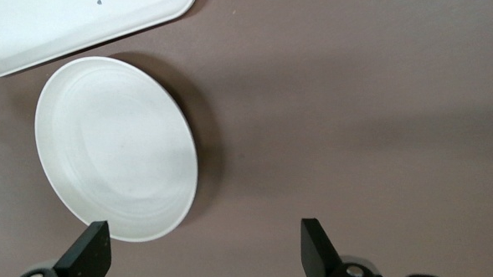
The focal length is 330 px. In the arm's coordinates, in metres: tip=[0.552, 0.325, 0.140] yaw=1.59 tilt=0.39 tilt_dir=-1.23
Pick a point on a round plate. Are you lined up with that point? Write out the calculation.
Round plate: pixel (116, 147)
Going straight down, the gripper lands at: (272, 137)
Gap right in the picture ≈ -0.174 m
Gap up in the picture ≈ -0.029 m
Picture right, in the arm's axes = (cos(yaw), sin(yaw)) = (cos(1.59), sin(1.59)) = (-0.019, 1.000)
Picture up, in the arm's axes = (-sin(yaw), cos(yaw)) = (-1.000, -0.019)
Move = gap right × picture right + gap up × picture up = -0.174 × (-0.019, 1.000) + (-0.029) × (-1.000, -0.019) = (0.032, -0.173) m
Target = tip + move = (0.552, 0.325) + (0.032, -0.173) = (0.584, 0.152) m
Distance to move = √(0.032² + (-0.173)²) = 0.176 m
Lined up (within 0.02 m)? 0.176 ≥ 0.02, so no
